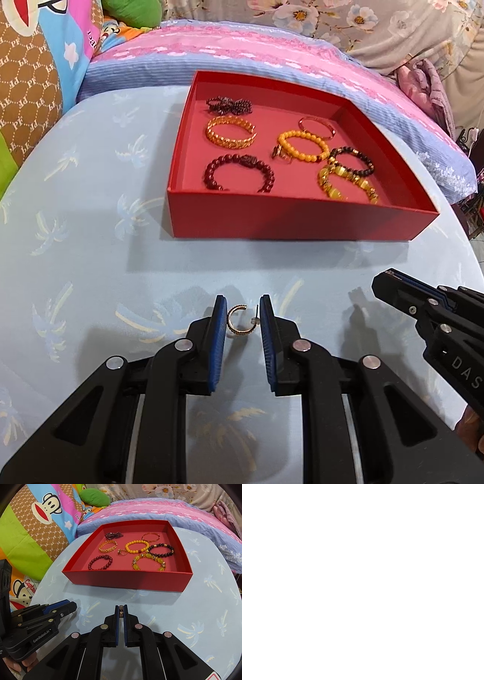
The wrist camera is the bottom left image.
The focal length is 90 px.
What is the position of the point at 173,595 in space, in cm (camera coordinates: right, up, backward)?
(8.9, -1.8, -14.3)

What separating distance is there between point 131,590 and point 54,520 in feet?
1.64

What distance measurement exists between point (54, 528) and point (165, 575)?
50.1 centimetres

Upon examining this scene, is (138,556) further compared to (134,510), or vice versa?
(134,510)

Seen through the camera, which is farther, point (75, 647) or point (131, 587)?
point (131, 587)

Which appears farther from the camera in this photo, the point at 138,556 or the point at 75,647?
the point at 138,556

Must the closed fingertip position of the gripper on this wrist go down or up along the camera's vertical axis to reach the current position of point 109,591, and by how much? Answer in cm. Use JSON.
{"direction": "up", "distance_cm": 2.6}

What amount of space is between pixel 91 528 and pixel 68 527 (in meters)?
0.14

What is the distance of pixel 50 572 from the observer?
0.29 m

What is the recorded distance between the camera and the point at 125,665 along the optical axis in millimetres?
100

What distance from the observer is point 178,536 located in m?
0.24

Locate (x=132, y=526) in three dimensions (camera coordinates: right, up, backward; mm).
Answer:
(41, 204, -278)

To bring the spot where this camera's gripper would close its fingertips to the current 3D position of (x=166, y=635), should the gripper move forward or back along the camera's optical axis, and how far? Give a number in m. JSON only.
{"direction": "back", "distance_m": 0.067}

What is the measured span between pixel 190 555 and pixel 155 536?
128mm

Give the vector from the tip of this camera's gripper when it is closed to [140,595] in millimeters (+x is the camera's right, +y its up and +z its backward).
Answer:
(31, 19, -30)

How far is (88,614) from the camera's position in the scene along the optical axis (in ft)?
0.53

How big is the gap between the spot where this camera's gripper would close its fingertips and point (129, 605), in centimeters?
2.8

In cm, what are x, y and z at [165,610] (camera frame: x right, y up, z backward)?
(7.1, -4.0, -13.4)

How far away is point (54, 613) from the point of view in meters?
0.10

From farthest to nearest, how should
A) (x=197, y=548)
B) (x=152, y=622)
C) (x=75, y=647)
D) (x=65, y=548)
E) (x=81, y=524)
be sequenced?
(x=81, y=524)
(x=65, y=548)
(x=197, y=548)
(x=152, y=622)
(x=75, y=647)

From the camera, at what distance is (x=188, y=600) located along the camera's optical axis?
0.13 metres

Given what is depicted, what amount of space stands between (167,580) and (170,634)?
0.265 ft

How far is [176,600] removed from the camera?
0.14m

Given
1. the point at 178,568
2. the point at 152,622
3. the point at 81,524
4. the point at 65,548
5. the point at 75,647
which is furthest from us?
the point at 81,524

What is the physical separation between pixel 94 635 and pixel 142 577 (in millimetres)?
99

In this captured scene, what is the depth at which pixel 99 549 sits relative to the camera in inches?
10.16

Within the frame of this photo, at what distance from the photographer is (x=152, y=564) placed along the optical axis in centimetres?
19.1
